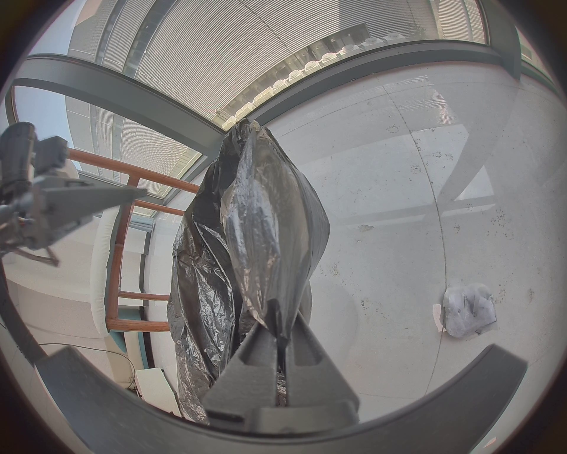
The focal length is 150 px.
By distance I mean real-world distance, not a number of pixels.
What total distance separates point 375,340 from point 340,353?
89 millimetres

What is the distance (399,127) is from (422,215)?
245mm

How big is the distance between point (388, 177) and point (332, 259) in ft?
0.774

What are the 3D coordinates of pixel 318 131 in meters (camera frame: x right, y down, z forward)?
(0.121, -0.319, 0.456)

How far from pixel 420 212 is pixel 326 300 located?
0.941 feet

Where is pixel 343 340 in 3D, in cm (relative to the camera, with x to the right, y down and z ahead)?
(13.8, 25.6, 28.8)

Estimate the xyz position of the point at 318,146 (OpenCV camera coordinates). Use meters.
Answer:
(0.112, -0.257, 0.445)

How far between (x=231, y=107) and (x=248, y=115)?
98mm

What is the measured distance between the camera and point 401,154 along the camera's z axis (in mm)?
292

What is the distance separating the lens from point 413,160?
0.894ft

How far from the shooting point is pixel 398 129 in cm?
30.1

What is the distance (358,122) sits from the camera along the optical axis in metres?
0.373

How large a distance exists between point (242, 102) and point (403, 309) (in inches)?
38.33

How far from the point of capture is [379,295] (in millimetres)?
271

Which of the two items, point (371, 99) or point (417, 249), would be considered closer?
point (417, 249)

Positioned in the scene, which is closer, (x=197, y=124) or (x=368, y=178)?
(x=368, y=178)

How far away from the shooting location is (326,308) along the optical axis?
0.331 meters

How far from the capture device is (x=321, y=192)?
1.337 ft

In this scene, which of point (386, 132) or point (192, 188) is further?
point (192, 188)

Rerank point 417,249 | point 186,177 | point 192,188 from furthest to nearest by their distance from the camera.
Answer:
point 186,177
point 192,188
point 417,249

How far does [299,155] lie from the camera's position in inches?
19.12

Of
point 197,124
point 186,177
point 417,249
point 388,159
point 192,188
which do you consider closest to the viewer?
point 417,249

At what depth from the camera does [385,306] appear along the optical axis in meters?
0.258
